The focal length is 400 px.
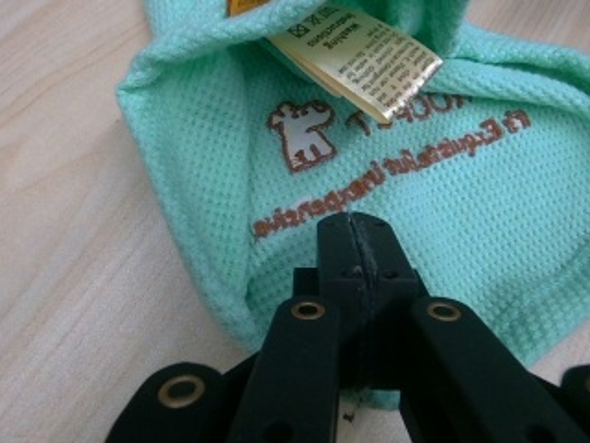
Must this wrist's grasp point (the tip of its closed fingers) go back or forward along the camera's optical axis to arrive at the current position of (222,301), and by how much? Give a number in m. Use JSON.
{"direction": "back", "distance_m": 0.024}

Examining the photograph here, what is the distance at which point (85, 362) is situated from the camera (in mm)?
106

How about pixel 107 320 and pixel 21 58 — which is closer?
pixel 107 320

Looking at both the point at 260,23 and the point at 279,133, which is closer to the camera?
the point at 260,23

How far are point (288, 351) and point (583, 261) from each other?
4.06 inches

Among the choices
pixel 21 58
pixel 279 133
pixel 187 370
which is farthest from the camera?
pixel 21 58

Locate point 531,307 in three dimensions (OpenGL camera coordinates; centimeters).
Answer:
(5.8, -2.1, -9.4)

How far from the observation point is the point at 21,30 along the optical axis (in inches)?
5.35

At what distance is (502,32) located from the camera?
0.467 feet

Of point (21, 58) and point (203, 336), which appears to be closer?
point (203, 336)

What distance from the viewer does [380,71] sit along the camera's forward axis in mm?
103

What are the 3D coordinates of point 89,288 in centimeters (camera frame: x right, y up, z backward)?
(-5.6, -1.8, -11.1)

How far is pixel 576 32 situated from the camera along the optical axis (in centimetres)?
14.4

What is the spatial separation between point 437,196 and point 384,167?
1.6 cm

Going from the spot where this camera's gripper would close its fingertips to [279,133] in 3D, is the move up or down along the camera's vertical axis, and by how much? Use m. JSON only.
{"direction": "up", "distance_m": 0.030}

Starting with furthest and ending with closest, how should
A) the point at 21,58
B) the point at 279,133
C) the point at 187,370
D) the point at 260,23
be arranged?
the point at 21,58 > the point at 279,133 > the point at 260,23 > the point at 187,370

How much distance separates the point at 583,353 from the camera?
108 millimetres

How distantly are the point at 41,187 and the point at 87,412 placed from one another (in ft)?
0.210

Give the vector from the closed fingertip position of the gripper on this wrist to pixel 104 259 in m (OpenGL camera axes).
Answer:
(-0.068, -0.003, -0.001)

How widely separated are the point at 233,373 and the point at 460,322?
38 millimetres

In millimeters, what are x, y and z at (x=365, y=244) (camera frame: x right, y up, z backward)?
(15, -5, -86)

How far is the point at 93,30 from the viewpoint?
0.137m

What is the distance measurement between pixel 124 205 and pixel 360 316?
3.10 inches

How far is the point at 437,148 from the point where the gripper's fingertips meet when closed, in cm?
4.2

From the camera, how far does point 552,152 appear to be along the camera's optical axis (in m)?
0.125

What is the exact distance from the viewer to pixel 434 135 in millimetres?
125

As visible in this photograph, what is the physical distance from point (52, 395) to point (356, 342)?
0.264 ft
